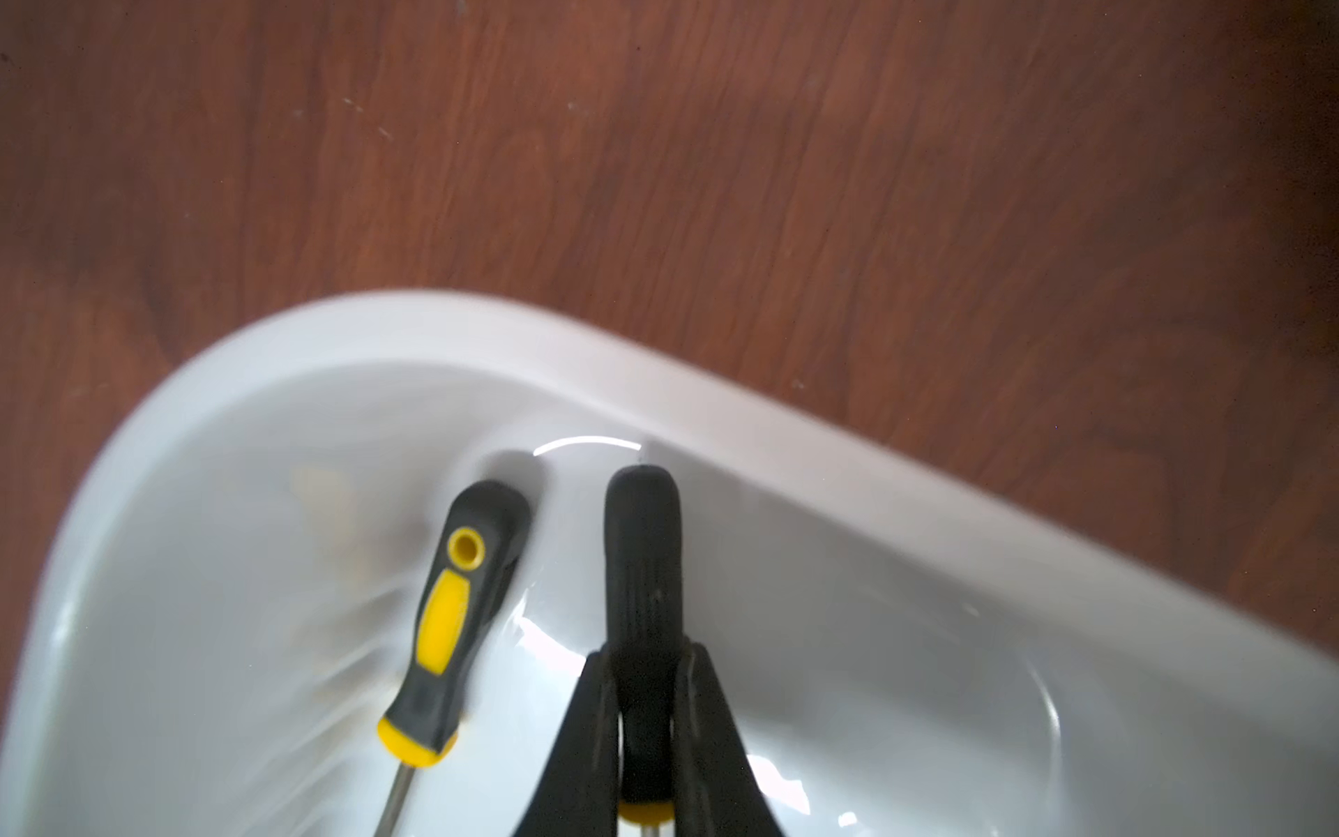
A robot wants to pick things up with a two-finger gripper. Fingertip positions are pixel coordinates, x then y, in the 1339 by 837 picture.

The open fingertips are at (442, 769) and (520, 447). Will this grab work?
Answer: Yes

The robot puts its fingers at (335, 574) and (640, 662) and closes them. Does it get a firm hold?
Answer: No

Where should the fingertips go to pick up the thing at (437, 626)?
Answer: [[425, 769], [532, 443]]

